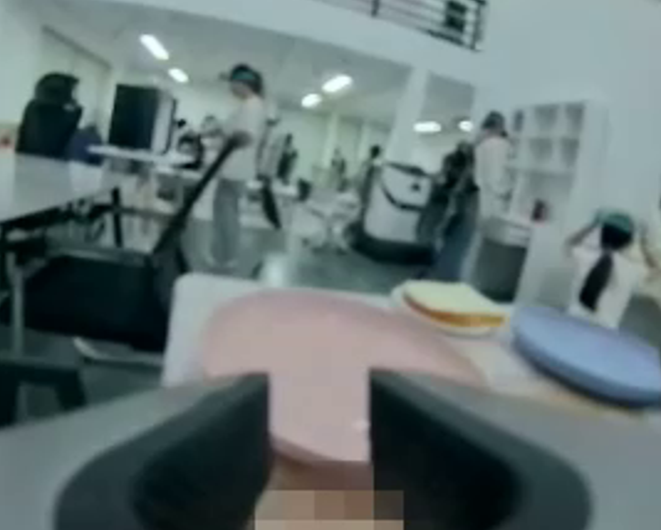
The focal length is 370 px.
camera to the point at (563, 144) distance pls 2.84 metres
What's the camera's distance to the pink plate @ (310, 360)? 0.35 metres
Camera-to-point at (63, 95) range? 1.46 metres
How far does the camera sit from the point at (149, 298)? 0.90 metres
Estimate the camera's range to the point at (632, 97). 2.33 metres
Estimate depth: the point at (432, 18). 4.10 metres
Figure out whether the point at (491, 370) or the point at (583, 48) is nearer the camera. The point at (491, 370)
